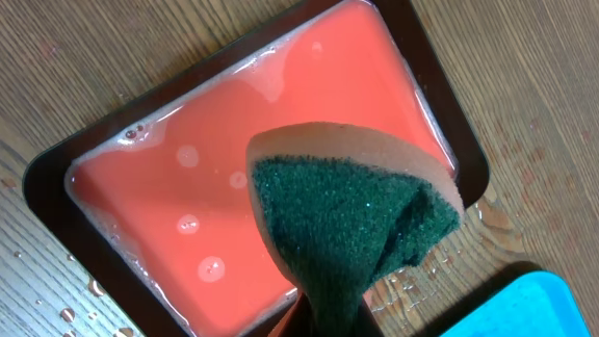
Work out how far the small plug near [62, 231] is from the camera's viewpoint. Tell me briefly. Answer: I can't find the small plug in this picture.
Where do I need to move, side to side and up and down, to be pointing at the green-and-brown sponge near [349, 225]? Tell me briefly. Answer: Slide 0.6 centimeters to the right and 3.1 centimeters up.
